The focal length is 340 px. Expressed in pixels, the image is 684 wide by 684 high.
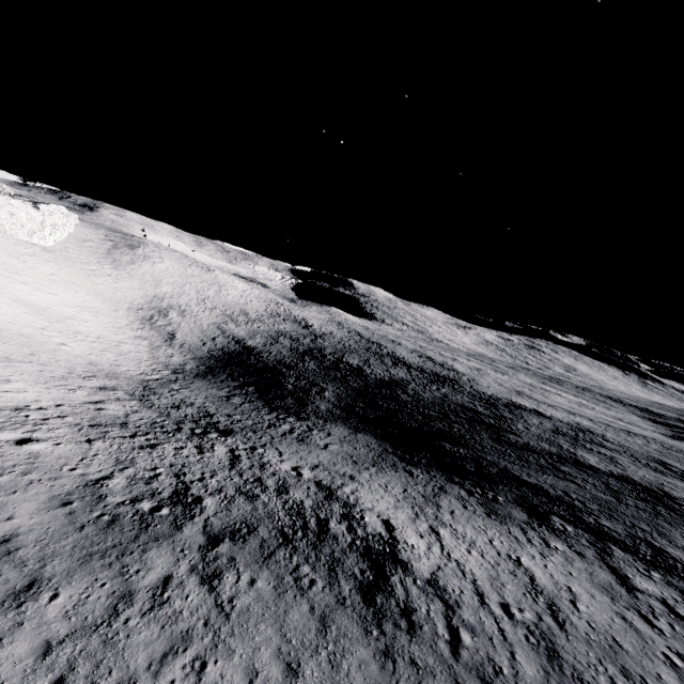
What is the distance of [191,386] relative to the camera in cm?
4653

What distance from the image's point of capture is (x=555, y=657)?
11.6 meters

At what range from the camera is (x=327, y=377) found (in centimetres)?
6303

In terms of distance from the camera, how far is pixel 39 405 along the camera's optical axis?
23.9 m

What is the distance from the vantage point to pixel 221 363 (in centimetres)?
6162

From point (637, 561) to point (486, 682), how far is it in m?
16.6

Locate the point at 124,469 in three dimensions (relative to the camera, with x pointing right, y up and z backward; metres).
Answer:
(-11.35, -6.66, -17.84)

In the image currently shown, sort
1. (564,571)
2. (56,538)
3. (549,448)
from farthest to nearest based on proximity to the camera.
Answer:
(549,448)
(564,571)
(56,538)

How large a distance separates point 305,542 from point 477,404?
52.7 m

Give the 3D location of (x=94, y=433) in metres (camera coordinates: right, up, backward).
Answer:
(-15.85, -5.85, -21.91)

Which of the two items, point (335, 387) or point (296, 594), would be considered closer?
point (296, 594)

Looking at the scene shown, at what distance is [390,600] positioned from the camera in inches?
497

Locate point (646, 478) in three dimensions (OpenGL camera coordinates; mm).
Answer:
(33201, -14879, -37344)

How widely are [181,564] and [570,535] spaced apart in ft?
74.9

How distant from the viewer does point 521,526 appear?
21938 mm

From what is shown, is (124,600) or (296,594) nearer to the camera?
(124,600)

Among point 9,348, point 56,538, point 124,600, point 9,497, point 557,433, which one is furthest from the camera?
point 557,433

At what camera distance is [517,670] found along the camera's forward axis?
10703mm

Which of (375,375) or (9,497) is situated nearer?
(9,497)

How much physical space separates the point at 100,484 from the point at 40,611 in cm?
768

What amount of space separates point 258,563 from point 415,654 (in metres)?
6.05

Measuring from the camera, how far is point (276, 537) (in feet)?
49.3

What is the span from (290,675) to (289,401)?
3976 cm
